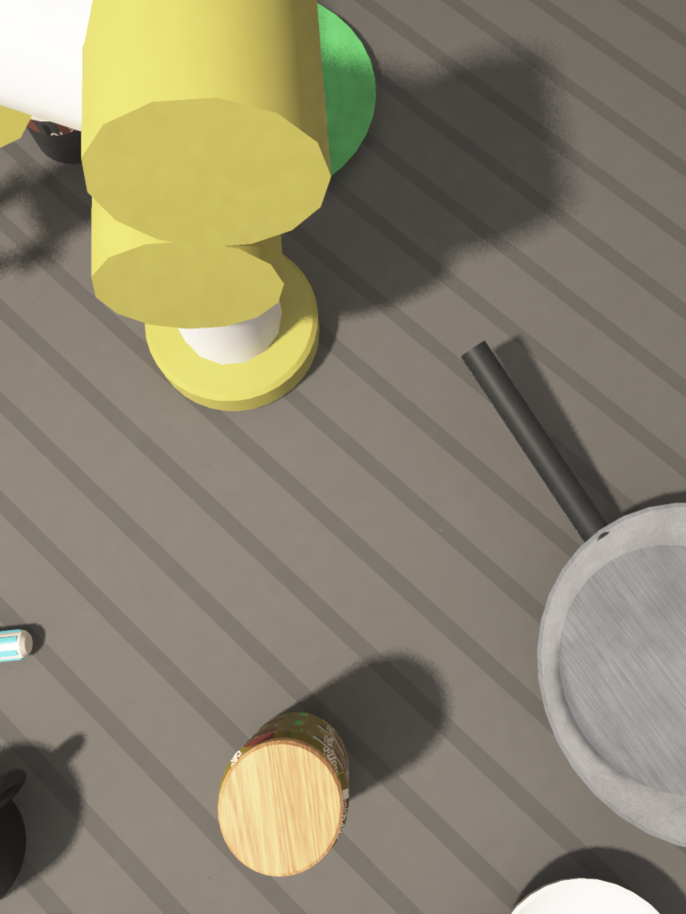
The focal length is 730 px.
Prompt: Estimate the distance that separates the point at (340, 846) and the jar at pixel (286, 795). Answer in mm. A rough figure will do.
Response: 151

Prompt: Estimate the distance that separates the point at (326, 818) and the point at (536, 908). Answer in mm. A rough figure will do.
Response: 208

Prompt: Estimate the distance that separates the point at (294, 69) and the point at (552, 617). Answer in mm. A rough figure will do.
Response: 408

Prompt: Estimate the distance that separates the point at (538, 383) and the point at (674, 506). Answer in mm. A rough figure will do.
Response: 148

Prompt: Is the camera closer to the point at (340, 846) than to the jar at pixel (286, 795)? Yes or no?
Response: no

